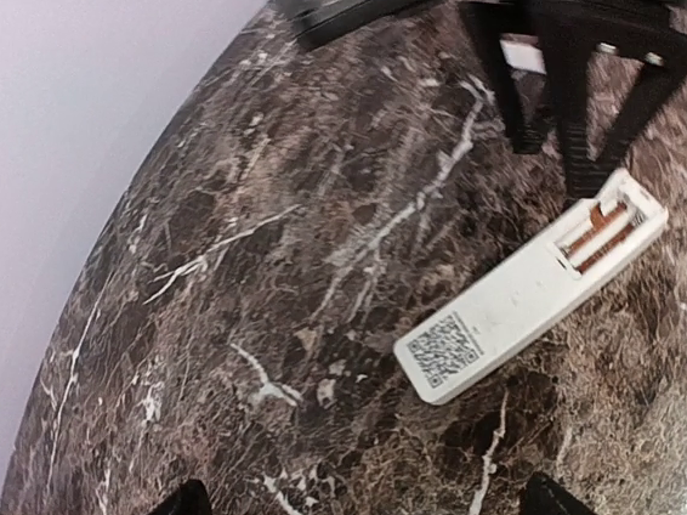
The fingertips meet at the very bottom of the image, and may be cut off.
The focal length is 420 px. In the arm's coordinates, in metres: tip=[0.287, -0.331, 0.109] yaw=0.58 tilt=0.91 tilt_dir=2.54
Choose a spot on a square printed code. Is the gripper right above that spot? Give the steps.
Square printed code: pixel (441, 349)
Where the gripper would land: (465, 473)
Offset right in the image ≈ -0.003 m
Offset up in the image ≈ 0.058 m
Image right, in the arm's axes = (cos(yaw), sin(yaw)) = (cos(0.58), sin(0.58)) = (0.836, 0.548)
Image up, in the arm's axes = (-sin(yaw), cos(yaw)) = (-0.548, 0.836)
Move = offset right × image right + offset up × image up = -0.003 × (0.836, 0.548) + 0.058 × (-0.548, 0.836) = (-0.034, 0.047) m
New position = tip + move = (0.287, -0.331) + (-0.034, 0.047) = (0.253, -0.284) m
Length of the move = √((-0.034)² + 0.047²) = 0.058 m
Lined up (within 0.02 m)? 0.058 ≥ 0.02, so no
